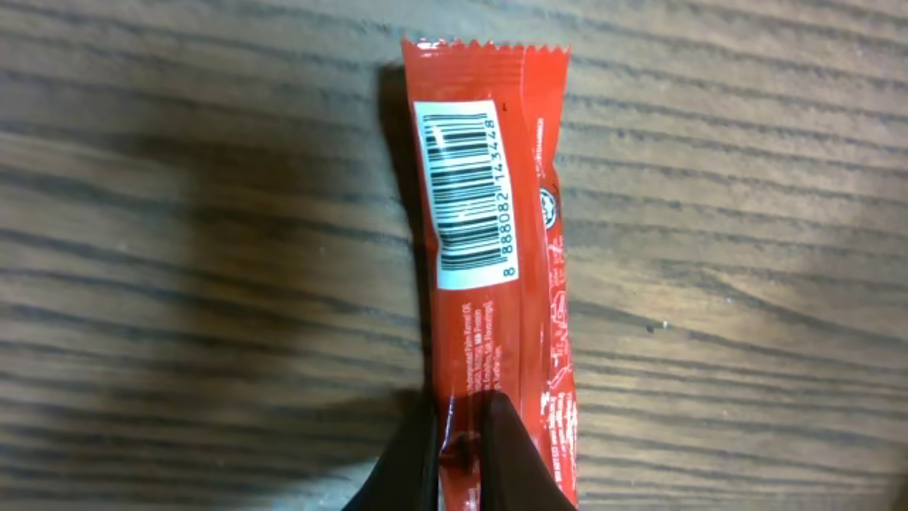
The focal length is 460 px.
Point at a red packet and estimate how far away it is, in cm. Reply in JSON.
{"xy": [487, 90], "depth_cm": 8.2}
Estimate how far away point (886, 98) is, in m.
0.121
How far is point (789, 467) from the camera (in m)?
0.130
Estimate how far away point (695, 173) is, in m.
0.108
